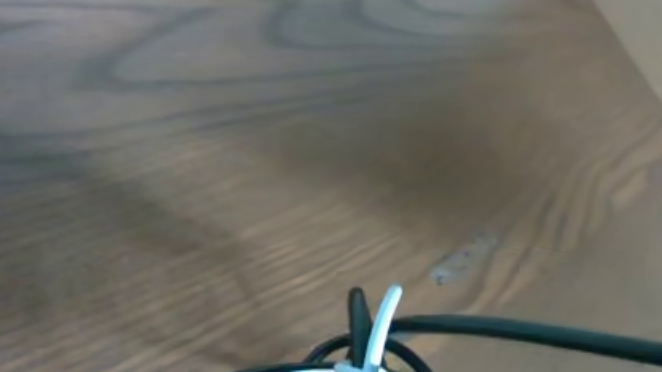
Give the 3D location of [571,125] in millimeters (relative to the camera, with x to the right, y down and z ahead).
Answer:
(261, -65, 554)

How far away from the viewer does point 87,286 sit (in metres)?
0.261

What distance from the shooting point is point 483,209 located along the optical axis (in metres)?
0.424

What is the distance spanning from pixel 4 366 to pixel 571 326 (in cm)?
38.7

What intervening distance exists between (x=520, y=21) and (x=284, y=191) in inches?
16.16

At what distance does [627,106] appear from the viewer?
0.643 metres

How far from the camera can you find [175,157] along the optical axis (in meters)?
0.317

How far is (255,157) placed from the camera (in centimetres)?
34.3

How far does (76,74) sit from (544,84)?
0.459 meters

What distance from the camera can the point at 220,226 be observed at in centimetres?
30.8

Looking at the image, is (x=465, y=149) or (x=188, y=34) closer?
(x=188, y=34)

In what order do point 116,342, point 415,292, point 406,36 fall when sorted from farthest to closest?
point 406,36 → point 415,292 → point 116,342

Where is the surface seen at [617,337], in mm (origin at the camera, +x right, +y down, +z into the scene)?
(246, 129, 420)

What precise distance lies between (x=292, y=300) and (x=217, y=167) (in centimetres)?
9.3

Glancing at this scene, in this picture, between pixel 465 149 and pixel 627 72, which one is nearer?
pixel 465 149

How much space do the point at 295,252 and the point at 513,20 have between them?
42.5 cm

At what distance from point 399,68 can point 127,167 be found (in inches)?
9.89

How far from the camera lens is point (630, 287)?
1.556ft

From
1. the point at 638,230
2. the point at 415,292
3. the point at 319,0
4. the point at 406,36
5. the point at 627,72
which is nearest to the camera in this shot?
the point at 415,292

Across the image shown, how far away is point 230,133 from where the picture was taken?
1.122 feet

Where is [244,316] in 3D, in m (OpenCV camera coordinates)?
(-0.048, 0.073, 0.289)

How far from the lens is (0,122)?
280 millimetres
